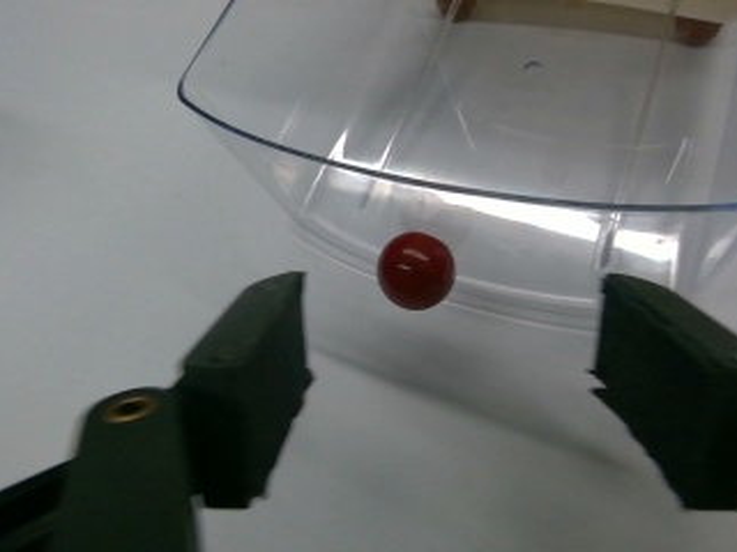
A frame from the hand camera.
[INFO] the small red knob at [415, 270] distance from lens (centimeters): 10.6
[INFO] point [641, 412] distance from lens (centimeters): 7.6
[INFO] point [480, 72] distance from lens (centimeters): 18.8
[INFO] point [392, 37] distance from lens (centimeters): 21.3
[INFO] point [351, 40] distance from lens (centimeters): 21.9
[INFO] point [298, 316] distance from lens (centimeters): 9.0
